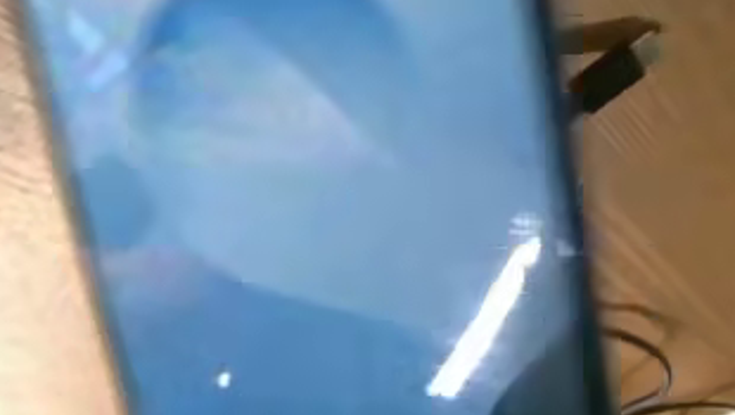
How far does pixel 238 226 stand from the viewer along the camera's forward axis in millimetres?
154

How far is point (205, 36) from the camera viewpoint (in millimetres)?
147

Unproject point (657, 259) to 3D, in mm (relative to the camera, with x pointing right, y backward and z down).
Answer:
(117, -295, 21)

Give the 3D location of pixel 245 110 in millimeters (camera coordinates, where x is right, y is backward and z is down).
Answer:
(-22, -149, -18)

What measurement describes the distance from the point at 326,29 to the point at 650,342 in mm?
303

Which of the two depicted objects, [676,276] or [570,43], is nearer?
[570,43]

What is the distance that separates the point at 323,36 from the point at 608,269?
0.193 metres

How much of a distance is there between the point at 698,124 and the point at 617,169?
29mm

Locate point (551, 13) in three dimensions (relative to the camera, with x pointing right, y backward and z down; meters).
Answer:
(0.042, -0.173, -0.045)

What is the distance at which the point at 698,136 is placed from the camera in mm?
224

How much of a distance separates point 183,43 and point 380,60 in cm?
3.7

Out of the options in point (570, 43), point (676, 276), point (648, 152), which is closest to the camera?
point (570, 43)

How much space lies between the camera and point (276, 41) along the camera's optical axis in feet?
0.468

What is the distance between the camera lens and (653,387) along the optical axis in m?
0.451

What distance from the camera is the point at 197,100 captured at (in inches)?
5.99

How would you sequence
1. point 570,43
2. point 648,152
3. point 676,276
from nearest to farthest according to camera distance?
1. point 570,43
2. point 648,152
3. point 676,276

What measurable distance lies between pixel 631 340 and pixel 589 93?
0.707ft

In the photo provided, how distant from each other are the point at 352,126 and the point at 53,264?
13.0 cm

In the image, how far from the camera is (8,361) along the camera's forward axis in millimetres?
282

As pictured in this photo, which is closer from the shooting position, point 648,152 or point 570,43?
point 570,43

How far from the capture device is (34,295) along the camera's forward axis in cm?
24.8

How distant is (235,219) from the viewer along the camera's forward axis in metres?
0.154
